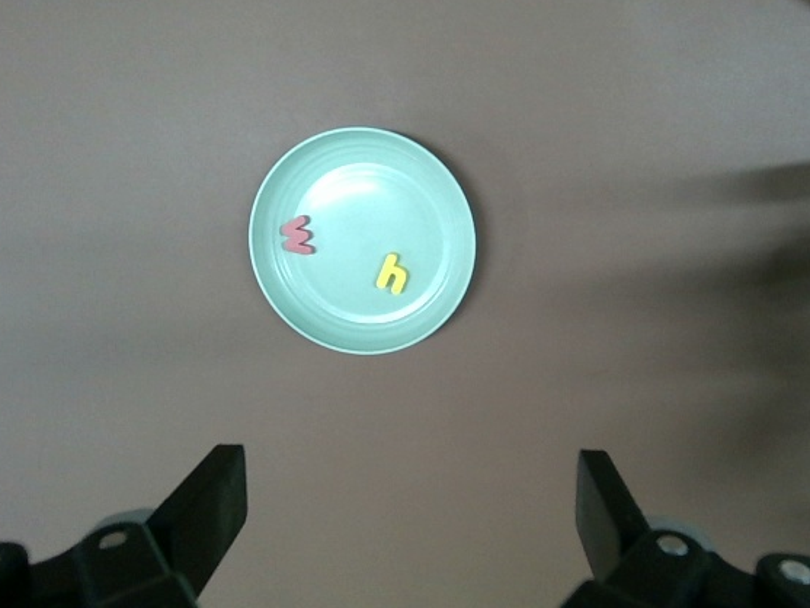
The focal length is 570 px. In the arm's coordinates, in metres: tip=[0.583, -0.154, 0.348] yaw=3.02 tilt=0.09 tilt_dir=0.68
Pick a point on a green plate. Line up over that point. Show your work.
Green plate: at (441, 291)
Where the gripper would land: (461, 277)
Offset right in the image ≈ -0.018 m
Offset up in the image ≈ -0.014 m
Image right, in the arm's axes = (cos(yaw), sin(yaw)) = (cos(3.02), sin(3.02)) = (-0.993, 0.121)
Image up, in the arm's axes = (-sin(yaw), cos(yaw)) = (-0.121, -0.993)
Move = offset right × image right + offset up × image up = -0.018 × (-0.993, 0.121) + (-0.014) × (-0.121, -0.993) = (0.020, 0.012) m
Target = tip + move = (0.583, -0.154) + (0.020, 0.012) = (0.603, -0.142) m
Distance to move = √(0.020² + 0.012²) = 0.023 m
Lined up already (within 0.02 m)? 0.023 ≥ 0.02, so no
